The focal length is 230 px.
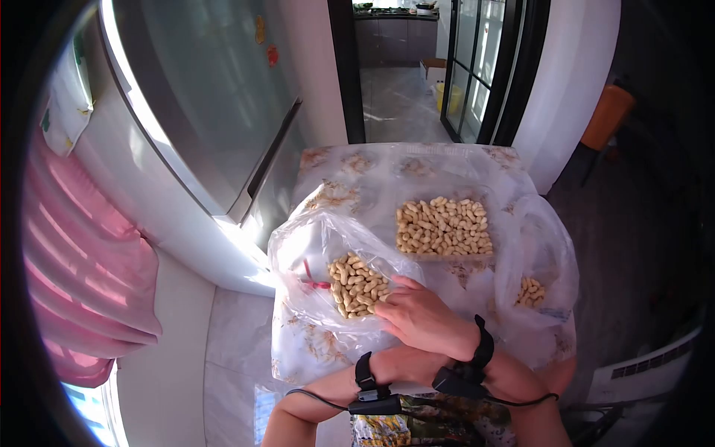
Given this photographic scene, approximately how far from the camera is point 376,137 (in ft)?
5.159

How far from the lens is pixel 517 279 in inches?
11.80

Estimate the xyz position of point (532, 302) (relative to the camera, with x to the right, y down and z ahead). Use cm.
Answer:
(32.3, 16.5, 34.6)

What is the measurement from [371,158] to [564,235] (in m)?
0.492

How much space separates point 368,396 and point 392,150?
524mm

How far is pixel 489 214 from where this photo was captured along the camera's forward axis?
0.438 m

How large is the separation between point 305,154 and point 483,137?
0.940 metres

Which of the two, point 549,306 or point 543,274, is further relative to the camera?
point 543,274

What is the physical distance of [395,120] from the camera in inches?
65.78

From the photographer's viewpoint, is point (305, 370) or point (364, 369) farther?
point (305, 370)

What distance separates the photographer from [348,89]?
76.5 centimetres

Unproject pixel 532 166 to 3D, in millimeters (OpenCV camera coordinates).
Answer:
(837, -270, 934)

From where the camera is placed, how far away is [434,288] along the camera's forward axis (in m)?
0.399

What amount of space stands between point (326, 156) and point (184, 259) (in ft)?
2.743

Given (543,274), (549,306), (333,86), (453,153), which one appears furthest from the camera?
(333,86)

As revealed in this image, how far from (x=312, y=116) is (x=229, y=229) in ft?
1.960

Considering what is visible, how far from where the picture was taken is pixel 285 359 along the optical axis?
32.9cm

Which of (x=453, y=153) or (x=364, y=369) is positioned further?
(x=453, y=153)

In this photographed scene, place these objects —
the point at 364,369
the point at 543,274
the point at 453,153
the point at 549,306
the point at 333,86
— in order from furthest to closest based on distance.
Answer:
the point at 333,86 > the point at 453,153 > the point at 543,274 > the point at 549,306 > the point at 364,369

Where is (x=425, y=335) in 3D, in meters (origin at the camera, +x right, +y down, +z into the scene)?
(0.068, 0.144, 0.249)

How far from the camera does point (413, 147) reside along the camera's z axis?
59.0 centimetres

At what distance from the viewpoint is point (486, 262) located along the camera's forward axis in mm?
406

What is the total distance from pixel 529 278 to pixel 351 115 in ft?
2.747
